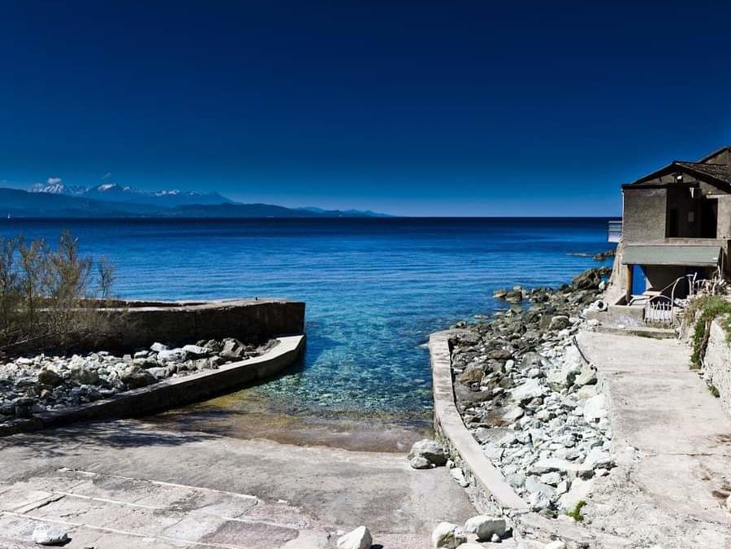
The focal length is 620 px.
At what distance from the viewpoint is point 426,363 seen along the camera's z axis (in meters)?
18.8

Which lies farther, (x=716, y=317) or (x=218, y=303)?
(x=218, y=303)

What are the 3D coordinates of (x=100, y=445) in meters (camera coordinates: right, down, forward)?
(-4.24, 2.73, 9.77)

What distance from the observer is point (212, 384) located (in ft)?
48.7

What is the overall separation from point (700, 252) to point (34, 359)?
22.4m

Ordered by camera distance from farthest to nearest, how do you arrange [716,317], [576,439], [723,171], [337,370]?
[723,171], [337,370], [716,317], [576,439]

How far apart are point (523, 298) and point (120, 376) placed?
24701 millimetres

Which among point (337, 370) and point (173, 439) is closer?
point (173, 439)

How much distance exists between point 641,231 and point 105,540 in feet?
84.2

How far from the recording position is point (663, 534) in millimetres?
5928

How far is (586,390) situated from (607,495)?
5625 millimetres

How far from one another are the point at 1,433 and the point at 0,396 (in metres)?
2.00

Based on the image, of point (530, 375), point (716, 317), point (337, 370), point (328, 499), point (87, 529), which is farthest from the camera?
point (337, 370)

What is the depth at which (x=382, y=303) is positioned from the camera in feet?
102

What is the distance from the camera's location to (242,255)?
62456 millimetres

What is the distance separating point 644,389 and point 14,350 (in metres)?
12.7

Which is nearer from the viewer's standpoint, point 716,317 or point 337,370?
point 716,317

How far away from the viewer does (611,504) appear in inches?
261

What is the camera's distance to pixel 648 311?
17.4m

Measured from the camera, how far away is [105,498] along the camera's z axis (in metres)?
7.31

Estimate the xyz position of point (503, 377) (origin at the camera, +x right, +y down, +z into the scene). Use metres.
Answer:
(3.41, 2.56, 15.44)

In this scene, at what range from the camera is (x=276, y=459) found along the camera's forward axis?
9.79m

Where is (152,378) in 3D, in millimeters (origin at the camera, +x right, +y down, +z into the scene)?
(-4876, 2378, 13986)
